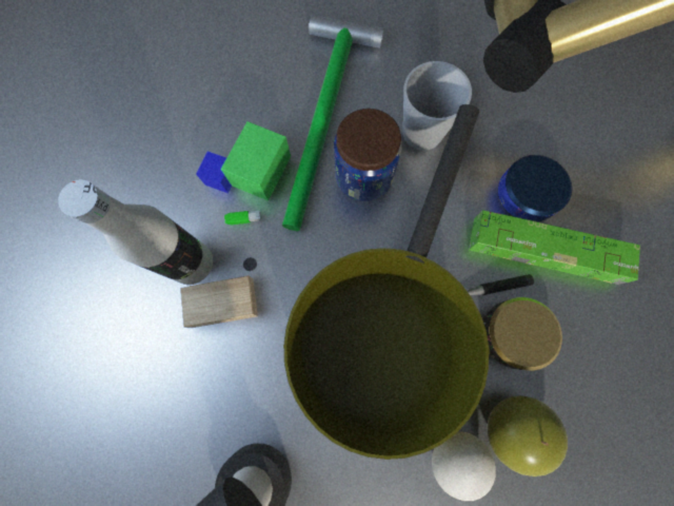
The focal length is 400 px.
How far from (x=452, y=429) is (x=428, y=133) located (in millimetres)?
345

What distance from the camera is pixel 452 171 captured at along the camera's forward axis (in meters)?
0.413

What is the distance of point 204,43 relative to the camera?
613 mm

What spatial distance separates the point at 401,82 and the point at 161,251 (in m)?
0.418

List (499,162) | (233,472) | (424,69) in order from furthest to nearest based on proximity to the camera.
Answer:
(499,162) > (424,69) > (233,472)

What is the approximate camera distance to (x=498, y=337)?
0.465 metres

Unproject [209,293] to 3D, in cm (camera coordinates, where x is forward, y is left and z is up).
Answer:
(49.3, 15.9, -5.0)

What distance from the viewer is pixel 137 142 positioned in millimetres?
574

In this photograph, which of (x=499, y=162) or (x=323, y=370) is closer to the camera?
(x=323, y=370)

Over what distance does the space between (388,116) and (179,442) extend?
45.8 centimetres

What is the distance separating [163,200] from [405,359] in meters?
0.390

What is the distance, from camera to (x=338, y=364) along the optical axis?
49.1 centimetres

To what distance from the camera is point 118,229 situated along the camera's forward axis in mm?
344

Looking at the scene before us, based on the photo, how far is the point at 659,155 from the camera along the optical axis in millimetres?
554

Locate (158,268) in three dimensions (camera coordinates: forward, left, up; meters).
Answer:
(0.422, 0.190, -0.016)

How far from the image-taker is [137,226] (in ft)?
1.184

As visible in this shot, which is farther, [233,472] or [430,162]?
[430,162]

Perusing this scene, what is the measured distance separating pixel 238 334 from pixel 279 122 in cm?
30.5

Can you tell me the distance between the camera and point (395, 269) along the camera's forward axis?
18.90 inches

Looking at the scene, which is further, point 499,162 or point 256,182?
point 499,162

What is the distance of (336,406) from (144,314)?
0.892 feet

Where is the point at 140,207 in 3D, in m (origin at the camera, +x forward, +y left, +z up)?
(0.378, 0.187, 0.044)

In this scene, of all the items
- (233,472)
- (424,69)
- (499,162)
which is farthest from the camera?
(499,162)
